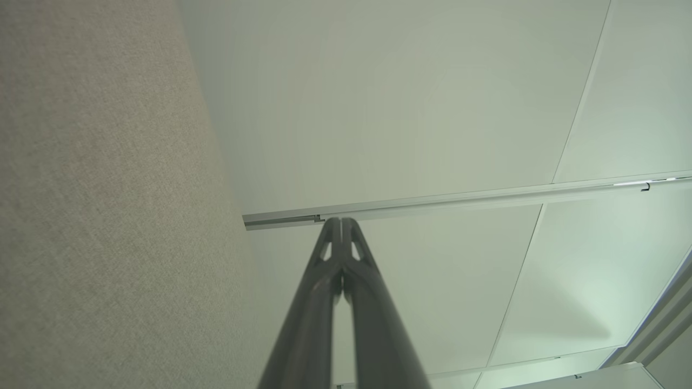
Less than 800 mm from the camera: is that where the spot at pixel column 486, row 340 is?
Nope

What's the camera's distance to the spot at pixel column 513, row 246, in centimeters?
About 93 cm

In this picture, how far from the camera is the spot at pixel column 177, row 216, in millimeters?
About 262 mm

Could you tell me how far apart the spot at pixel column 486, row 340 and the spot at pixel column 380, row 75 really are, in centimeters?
About 127 cm

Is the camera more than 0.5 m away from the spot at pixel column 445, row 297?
Yep

